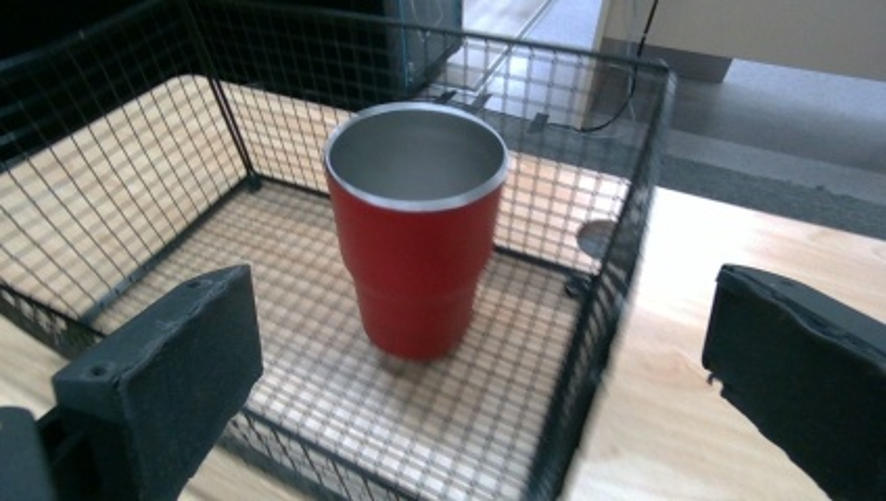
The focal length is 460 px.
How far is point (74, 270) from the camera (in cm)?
35.3
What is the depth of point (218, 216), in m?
0.389
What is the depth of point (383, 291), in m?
0.228
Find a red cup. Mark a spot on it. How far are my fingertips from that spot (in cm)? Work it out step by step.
Where the fingertips would meet: at (478, 276), depth ≈ 11.2 cm
Red cup: at (416, 155), depth ≈ 25.7 cm
Ahead = object depth − fingertip depth = 25.7 − 11.2 = 14.5 cm
Right of the fingertips ≈ -2.3 cm
Down from the fingertips ≈ -6.0 cm
Distance = √(ahead² + right² + down²) = √(14.5² + (-2.3)² + (-6.0)²) = 15.9 cm
